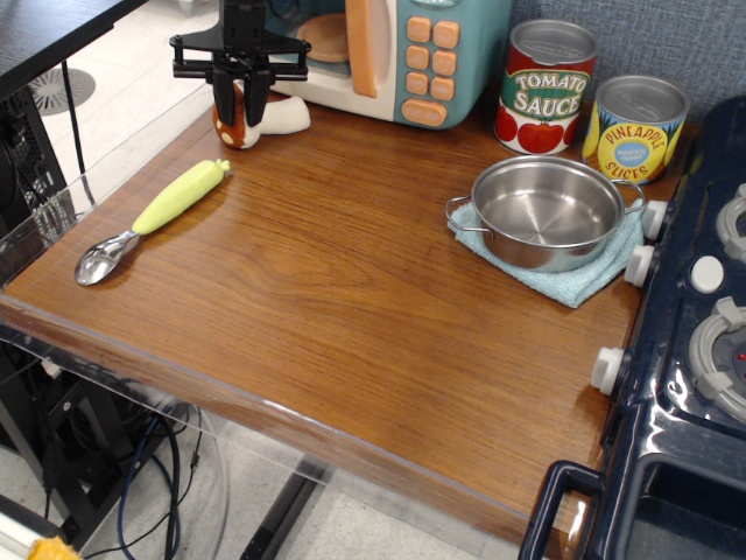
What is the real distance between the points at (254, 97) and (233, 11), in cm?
7.1
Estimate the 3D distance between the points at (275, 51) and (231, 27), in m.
0.038
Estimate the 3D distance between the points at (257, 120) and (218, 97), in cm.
3.8
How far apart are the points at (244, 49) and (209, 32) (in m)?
0.034
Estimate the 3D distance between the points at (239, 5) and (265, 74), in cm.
6.1
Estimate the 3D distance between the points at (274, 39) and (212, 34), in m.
0.046
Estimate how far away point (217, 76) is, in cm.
52.6
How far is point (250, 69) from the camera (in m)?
0.538
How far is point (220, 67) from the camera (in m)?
0.526
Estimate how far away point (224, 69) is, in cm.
52.5
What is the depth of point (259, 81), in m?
0.536
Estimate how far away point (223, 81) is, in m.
0.530
